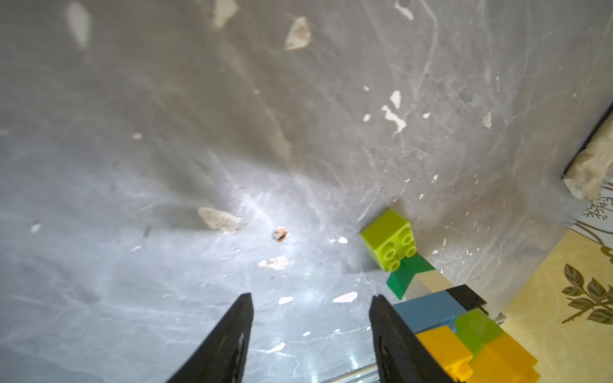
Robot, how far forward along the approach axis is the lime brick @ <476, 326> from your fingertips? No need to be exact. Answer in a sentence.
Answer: In the pointing direction, the distance still to close between the jaws and the lime brick @ <476, 326> is 3 centimetres.
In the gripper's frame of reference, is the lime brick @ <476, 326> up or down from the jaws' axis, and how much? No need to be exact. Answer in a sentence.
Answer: The up/down offset of the lime brick @ <476, 326> from the tool axis, in the tool frame, is 6 centimetres down.
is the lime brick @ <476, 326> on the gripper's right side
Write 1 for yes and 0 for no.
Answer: 1
